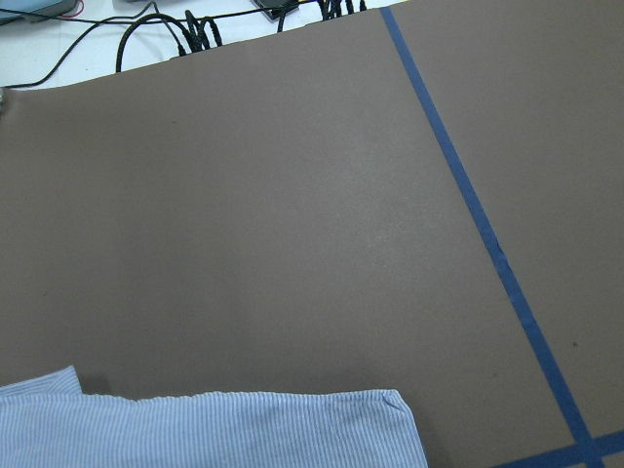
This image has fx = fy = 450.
Checking: how far is the spot at <175, 274> from the spot at <34, 76>?
a) 11.2 inches
b) 17.8 inches

b) 17.8 inches

Give the depth of the spot at <111, 71> relative to the camera.
a) 23.2 inches
b) 43.0 inches

a) 23.2 inches

Guess how far the spot at <75, 31> is from the lens.
a) 48.0 inches
b) 24.9 inches

b) 24.9 inches

